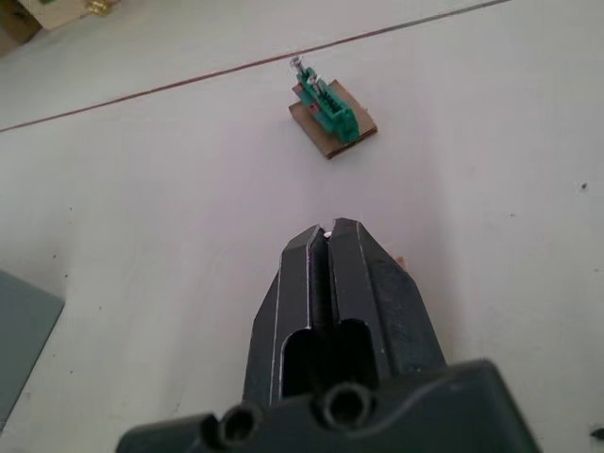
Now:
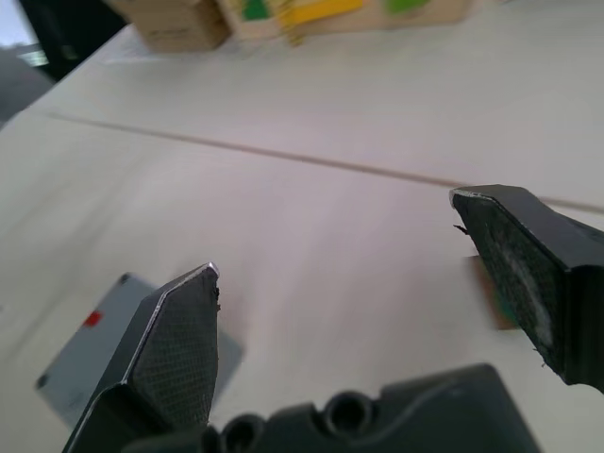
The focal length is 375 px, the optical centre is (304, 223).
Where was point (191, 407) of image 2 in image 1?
on the gripper
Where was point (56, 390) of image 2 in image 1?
out of view
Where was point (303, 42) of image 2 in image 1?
out of view
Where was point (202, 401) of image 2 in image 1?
on the gripper
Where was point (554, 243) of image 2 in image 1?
on the gripper
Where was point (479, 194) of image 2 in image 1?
on the gripper
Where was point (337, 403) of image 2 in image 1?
on the gripper
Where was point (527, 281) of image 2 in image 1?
on the gripper
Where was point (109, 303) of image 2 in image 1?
out of view
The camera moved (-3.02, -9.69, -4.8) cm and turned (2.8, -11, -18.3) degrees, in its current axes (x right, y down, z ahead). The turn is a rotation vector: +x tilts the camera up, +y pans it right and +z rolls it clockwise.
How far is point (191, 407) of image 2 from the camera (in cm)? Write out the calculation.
In image 1: it moves with the camera, so can't triangulate
Depth by eye ≈ 7.4 cm
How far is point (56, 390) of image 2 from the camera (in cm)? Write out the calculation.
In image 1: out of view, so can't triangulate
Depth by eye ≈ 20.2 cm
